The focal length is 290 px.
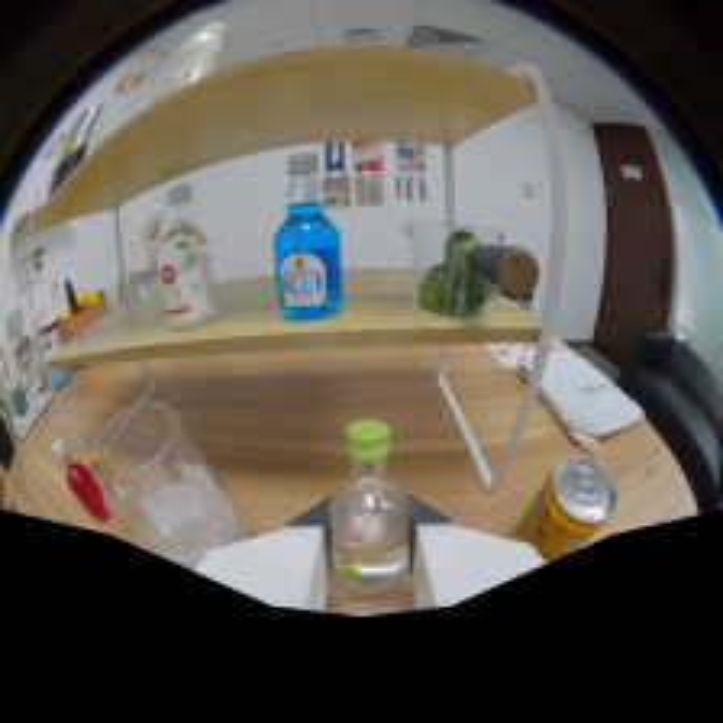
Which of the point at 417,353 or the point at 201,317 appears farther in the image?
the point at 417,353

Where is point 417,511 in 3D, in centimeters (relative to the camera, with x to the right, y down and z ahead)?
(2.5, 6.6, 11.2)

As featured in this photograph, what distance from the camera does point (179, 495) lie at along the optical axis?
0.321 feet

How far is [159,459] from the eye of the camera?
0.297ft

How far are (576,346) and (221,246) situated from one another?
328.4 cm

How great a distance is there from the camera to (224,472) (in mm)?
248

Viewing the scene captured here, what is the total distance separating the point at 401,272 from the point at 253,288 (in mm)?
156

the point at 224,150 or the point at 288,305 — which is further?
the point at 224,150

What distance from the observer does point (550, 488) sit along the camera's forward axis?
0.121m

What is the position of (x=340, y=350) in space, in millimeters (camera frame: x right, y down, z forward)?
(-37, -23, 497)

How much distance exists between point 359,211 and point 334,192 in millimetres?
223

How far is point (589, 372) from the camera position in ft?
1.180

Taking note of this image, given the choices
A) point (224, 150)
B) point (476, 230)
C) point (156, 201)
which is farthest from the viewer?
point (156, 201)

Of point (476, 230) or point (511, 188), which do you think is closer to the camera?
point (476, 230)

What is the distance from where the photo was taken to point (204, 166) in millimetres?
230

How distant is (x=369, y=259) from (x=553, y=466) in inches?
71.79

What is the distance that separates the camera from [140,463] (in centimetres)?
12.6

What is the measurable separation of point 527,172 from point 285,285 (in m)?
2.397

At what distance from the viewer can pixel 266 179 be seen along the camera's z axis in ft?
5.067

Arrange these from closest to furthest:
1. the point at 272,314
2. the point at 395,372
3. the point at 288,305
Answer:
the point at 288,305 → the point at 272,314 → the point at 395,372

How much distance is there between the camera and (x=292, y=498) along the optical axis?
8.88 inches

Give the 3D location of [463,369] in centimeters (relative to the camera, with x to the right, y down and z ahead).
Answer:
(15.8, 0.9, 42.1)

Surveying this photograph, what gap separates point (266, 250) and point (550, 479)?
2022mm
